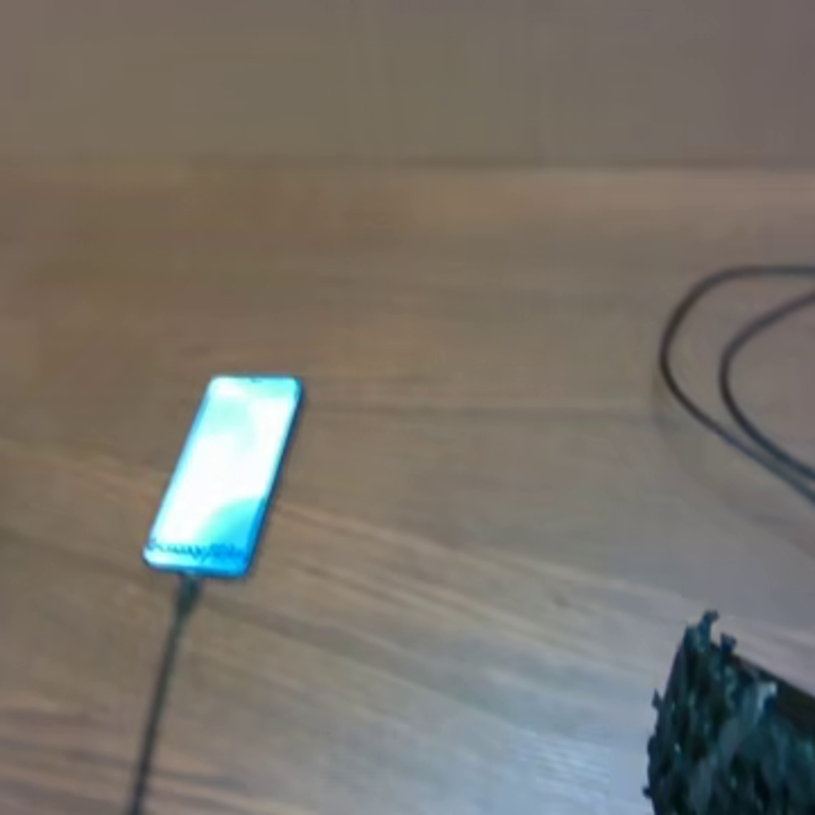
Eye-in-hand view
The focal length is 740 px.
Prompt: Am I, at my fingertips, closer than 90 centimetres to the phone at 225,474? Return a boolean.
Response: True

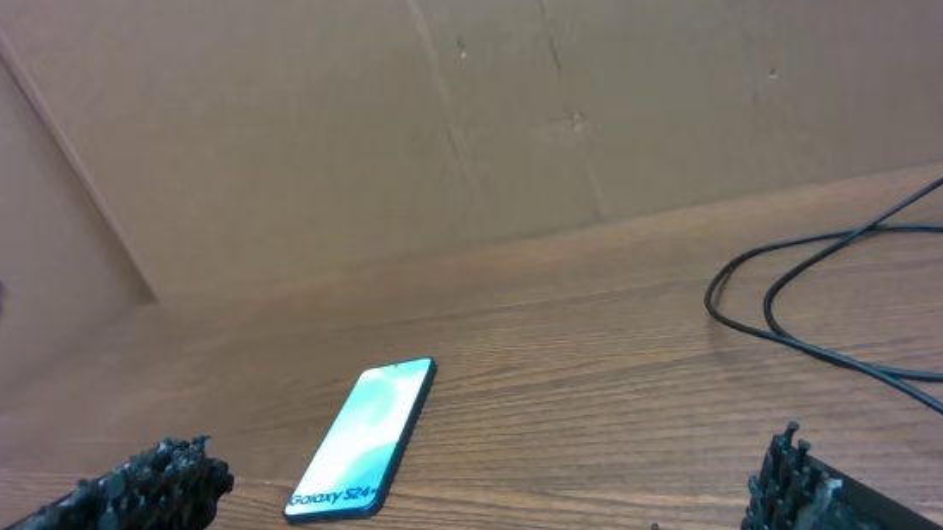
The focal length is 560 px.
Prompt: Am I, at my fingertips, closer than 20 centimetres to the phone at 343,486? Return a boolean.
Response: False

